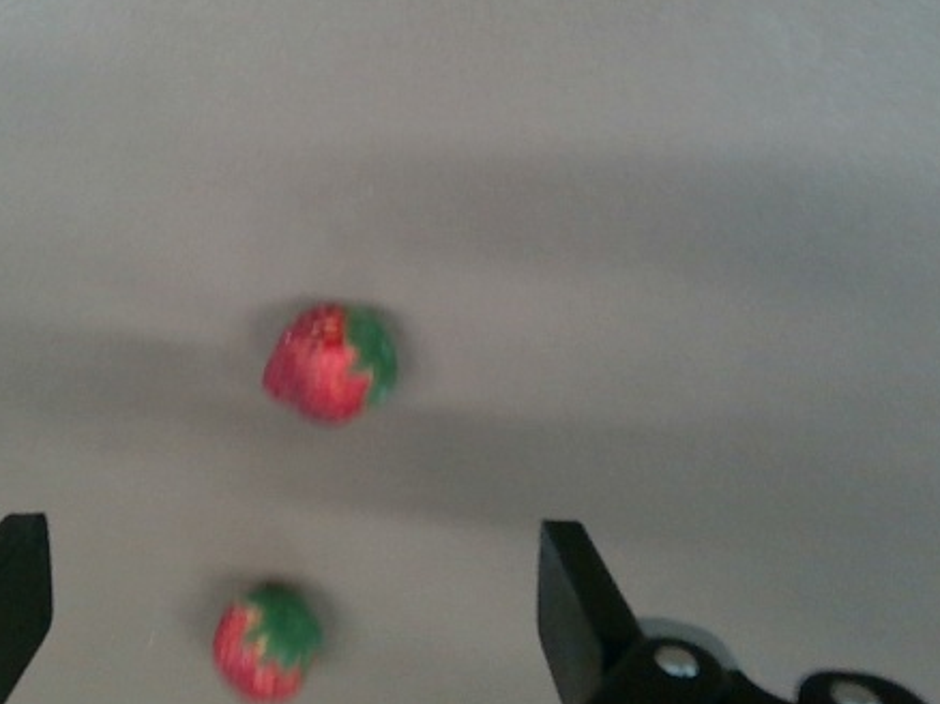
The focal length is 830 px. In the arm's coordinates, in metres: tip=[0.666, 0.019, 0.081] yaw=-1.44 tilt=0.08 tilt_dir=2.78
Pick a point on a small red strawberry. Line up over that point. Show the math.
Small red strawberry: at (331, 368)
Spot straight below the gripper: (324, 410)
Offset right in the picture ≈ 0.002 m
Offset up in the picture ≈ 0.013 m
Picture right, in the arm's axes = (cos(yaw), sin(yaw)) = (cos(-1.44), sin(-1.44)) = (0.130, -0.991)
Picture up, in the arm's axes = (-sin(yaw), cos(yaw)) = (0.991, 0.130)
Move = offset right * picture right + offset up * picture up = 0.002 * (0.130, -0.991) + 0.013 * (0.991, 0.130) = (0.013, 0.000) m
New position = tip + move = (0.666, 0.019) + (0.013, 0.000) = (0.679, 0.019) m
Length of the move = sqrt(0.013^2 + 0.000^2) = 0.013 m
Lined up before the move (within 0.02 m)? 0.013 < 0.02, so yes
